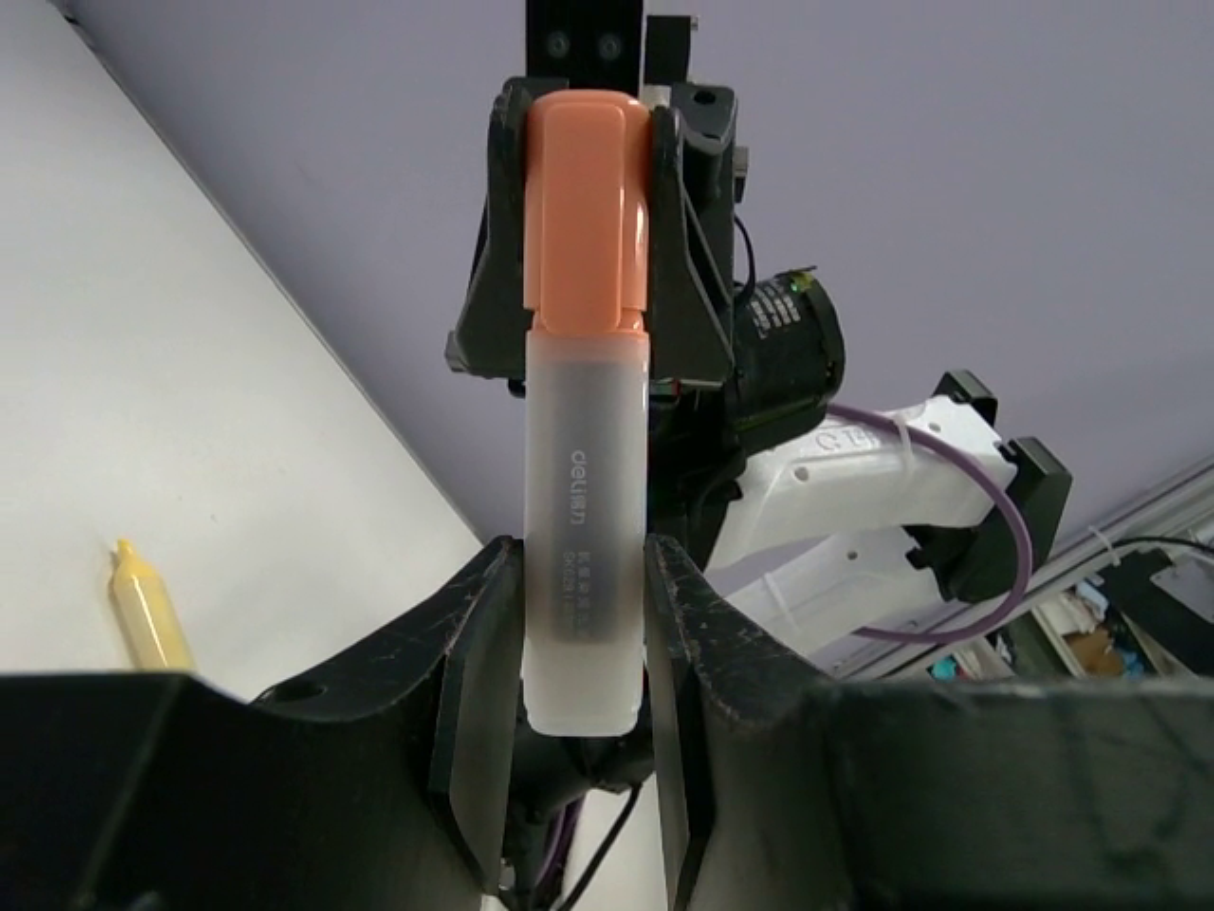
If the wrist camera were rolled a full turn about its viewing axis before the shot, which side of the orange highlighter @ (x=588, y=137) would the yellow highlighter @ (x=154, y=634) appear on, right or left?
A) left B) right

A)

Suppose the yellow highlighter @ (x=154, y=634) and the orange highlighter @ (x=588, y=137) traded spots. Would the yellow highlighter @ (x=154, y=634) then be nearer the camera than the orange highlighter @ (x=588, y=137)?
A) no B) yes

B)

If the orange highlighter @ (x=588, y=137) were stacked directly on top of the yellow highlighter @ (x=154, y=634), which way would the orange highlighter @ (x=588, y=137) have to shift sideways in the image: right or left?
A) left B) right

A)

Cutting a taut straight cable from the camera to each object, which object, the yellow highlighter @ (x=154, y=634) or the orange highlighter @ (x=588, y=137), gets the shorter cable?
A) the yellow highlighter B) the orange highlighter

B)

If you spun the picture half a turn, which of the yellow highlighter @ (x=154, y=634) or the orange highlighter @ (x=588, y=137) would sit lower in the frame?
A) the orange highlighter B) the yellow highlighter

A)

